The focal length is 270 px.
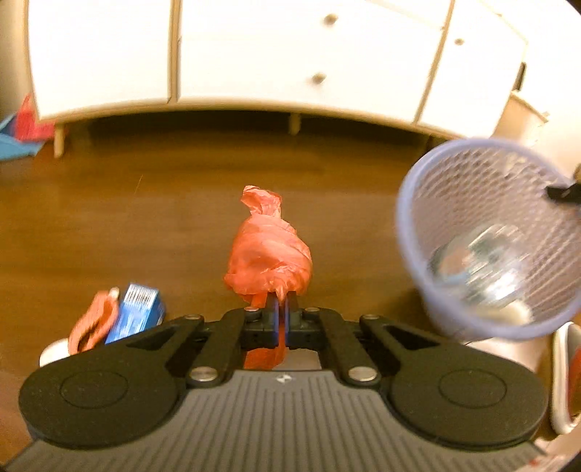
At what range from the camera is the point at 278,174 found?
575 millimetres

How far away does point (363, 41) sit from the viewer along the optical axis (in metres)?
0.477

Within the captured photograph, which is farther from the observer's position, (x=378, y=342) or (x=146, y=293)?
(x=146, y=293)

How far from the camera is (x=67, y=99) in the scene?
1.390 ft

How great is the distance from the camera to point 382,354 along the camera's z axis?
0.072 m

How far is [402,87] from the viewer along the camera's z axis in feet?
1.857

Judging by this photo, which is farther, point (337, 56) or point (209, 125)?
point (209, 125)

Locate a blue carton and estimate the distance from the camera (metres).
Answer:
(138,312), 0.247 metres

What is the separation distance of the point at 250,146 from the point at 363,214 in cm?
32.6

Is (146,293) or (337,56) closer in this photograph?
(146,293)

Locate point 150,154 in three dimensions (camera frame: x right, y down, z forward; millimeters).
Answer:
(-310, -173, 570)

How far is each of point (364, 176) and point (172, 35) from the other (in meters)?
0.545

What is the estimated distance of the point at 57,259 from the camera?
0.318 m

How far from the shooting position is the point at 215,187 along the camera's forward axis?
0.509 metres

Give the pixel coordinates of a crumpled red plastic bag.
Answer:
[269,251]

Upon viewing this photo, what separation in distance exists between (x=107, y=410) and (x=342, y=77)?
2.142ft

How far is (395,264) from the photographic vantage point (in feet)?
1.408

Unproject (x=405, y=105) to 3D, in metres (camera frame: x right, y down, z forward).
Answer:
(0.326, -0.322, 0.605)

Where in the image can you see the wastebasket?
[487,240]

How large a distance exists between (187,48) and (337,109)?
1.216 ft
